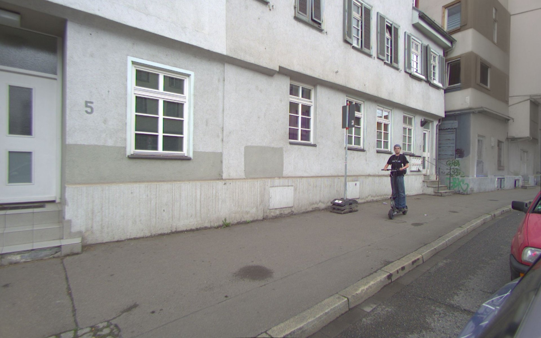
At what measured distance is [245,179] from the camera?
6.23 meters

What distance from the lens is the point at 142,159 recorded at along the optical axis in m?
5.01

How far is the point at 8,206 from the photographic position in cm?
450

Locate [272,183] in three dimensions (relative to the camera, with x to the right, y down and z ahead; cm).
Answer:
(14, 41, 680)

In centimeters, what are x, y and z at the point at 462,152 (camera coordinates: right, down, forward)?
(946, -64, 1355)

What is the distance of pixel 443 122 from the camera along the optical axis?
14262 mm

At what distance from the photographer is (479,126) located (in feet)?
43.9

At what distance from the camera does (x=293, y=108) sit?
790 cm

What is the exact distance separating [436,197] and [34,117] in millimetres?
12721

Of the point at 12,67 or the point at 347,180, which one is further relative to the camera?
the point at 347,180

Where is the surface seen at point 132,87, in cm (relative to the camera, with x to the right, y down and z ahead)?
(-239, -133, 497)

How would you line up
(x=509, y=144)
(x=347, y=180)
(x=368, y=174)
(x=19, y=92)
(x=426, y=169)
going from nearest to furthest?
1. (x=19, y=92)
2. (x=347, y=180)
3. (x=368, y=174)
4. (x=426, y=169)
5. (x=509, y=144)

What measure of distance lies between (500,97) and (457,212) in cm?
1053

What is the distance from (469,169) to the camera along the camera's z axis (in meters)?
13.2

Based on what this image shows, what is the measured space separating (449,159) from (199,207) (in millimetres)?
13537

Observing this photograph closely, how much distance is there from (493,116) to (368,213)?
37.1ft

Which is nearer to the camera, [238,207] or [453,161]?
[238,207]

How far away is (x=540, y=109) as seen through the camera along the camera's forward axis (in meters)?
17.2

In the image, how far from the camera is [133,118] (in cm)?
500

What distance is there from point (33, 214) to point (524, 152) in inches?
901

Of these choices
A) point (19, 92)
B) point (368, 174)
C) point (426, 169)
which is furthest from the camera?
point (426, 169)

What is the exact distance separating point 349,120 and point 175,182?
5.04 metres
